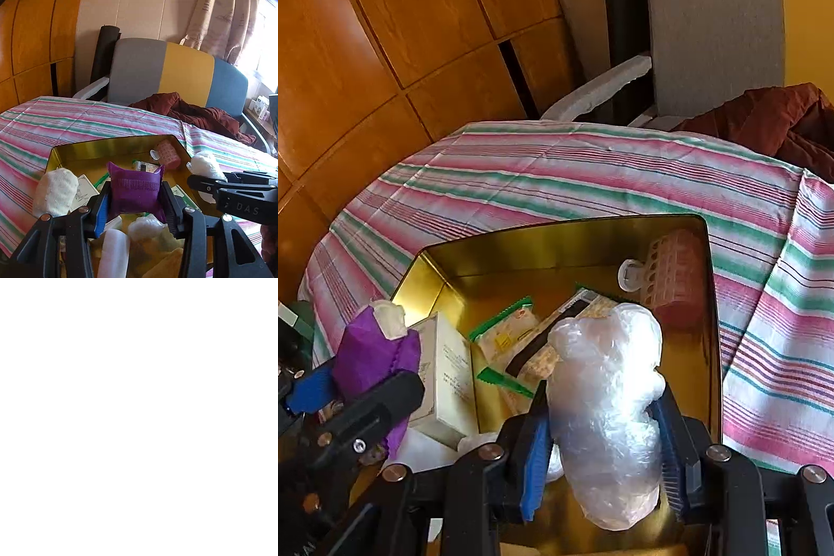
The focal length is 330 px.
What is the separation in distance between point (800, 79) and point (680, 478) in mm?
859

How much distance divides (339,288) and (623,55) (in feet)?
3.263

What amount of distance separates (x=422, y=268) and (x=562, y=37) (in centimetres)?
123.1

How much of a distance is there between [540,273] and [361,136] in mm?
774

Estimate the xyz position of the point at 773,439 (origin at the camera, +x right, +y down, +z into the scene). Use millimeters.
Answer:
(129, 97, 147)

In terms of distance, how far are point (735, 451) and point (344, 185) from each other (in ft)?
3.140

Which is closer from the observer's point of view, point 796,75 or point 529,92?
point 796,75

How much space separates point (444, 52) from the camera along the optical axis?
0.791m

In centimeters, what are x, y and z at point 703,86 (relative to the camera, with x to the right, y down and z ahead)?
(36.8, -52.5, 70.1)

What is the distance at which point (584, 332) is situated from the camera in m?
0.102

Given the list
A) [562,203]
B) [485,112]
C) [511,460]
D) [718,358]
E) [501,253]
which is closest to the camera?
[511,460]

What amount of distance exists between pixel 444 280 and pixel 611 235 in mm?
193

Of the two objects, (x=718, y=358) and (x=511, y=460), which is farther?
(x=718, y=358)

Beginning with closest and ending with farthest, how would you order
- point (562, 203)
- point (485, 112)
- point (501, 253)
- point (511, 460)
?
point (511, 460), point (501, 253), point (562, 203), point (485, 112)

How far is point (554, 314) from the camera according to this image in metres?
0.226

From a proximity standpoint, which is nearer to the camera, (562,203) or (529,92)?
(562,203)

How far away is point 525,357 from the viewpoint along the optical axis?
19.5 cm

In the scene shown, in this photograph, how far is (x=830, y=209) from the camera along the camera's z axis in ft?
0.776

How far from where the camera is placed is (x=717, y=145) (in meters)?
0.347

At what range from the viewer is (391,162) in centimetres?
81.5

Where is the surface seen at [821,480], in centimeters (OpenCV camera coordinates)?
(6.4, 4.9, 4.8)

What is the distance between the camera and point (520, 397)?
203 mm

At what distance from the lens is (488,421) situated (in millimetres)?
223
